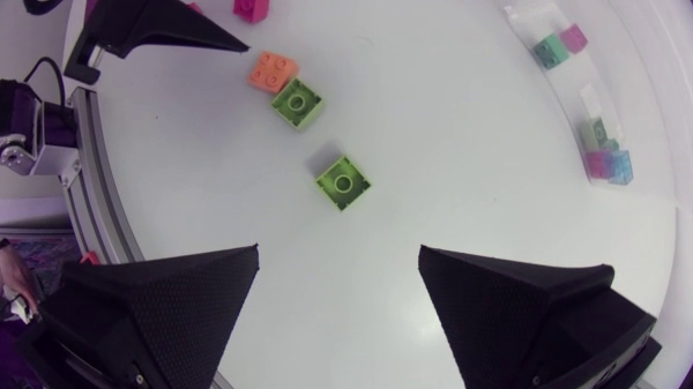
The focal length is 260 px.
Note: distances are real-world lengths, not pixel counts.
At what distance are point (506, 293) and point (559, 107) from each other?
0.924ft

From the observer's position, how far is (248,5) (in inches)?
7.47

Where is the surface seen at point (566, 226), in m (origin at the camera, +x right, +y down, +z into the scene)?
(0.246, 0.039, 0.216)

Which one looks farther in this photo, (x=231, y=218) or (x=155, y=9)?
(x=231, y=218)

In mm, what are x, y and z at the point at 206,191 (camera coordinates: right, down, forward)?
(-129, -2, 218)

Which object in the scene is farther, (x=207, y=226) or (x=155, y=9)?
(x=207, y=226)

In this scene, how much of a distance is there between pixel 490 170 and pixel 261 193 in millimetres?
205

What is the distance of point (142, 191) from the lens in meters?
0.22

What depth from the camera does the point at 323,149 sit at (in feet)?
0.71

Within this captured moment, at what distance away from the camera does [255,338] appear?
224 millimetres

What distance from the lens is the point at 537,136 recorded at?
8.34 inches

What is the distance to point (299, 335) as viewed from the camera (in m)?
0.22

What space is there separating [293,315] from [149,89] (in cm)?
28.5

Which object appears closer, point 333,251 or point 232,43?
point 232,43

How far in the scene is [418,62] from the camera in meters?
0.21

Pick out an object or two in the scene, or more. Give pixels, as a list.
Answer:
- teal brick (550, 51)
- clear container (527, 15)

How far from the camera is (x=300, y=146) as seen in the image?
0.21 meters

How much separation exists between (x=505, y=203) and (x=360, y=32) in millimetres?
209
